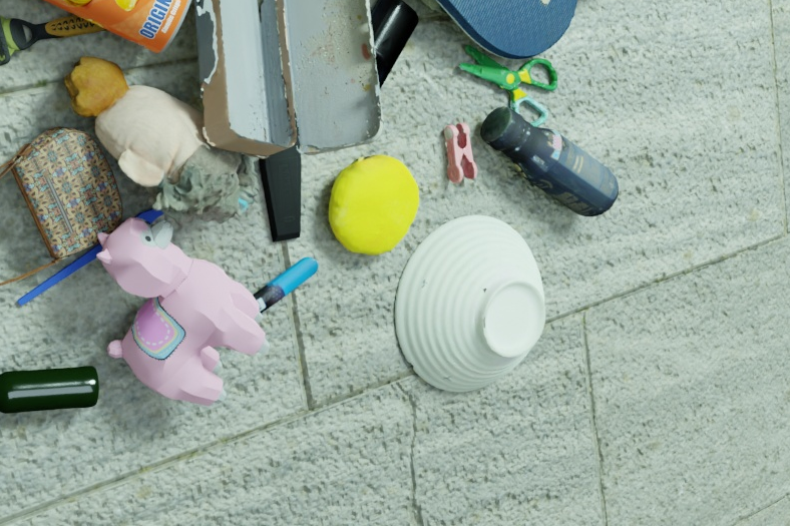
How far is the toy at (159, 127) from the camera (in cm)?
71.3
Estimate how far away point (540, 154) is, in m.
0.88
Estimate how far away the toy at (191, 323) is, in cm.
72.4
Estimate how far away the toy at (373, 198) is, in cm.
83.4
